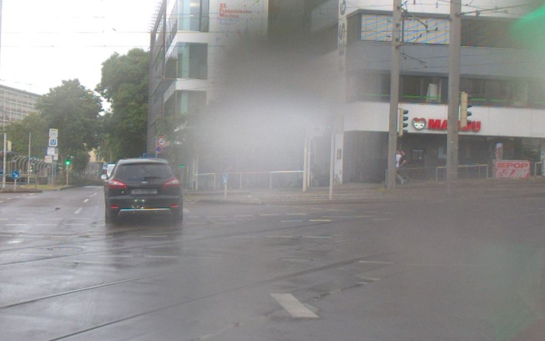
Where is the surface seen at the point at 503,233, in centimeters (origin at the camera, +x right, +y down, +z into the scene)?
(450, 118, 1817)

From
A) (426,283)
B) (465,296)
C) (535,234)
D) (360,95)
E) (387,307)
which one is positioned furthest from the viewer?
(360,95)

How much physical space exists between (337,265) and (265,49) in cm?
4907

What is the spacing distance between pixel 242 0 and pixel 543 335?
54082 mm

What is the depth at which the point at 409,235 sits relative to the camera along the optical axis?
17.7 metres

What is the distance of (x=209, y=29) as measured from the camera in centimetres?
6069

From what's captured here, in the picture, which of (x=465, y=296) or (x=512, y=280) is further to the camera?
(x=512, y=280)

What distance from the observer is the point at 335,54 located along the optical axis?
53.4 meters

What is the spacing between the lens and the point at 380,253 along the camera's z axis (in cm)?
1492

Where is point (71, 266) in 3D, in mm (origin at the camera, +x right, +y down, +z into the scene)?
(-2860, 1303, 12616)

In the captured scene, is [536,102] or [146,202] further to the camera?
[536,102]

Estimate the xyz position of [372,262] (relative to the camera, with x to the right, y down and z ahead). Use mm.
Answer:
(1489, 1316, 13652)

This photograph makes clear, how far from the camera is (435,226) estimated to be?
773 inches

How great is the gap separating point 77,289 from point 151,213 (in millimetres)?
9117

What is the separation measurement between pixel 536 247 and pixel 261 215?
802 centimetres

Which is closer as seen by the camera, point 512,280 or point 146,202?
point 512,280

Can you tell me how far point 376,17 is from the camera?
49.7m

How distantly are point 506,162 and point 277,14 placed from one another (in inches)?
830

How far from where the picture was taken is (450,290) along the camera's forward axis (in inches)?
441

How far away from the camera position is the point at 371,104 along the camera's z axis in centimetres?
4959

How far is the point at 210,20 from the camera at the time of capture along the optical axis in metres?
60.7

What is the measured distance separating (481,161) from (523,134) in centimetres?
769

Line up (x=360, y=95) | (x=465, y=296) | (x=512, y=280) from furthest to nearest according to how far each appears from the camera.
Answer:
(x=360, y=95)
(x=512, y=280)
(x=465, y=296)
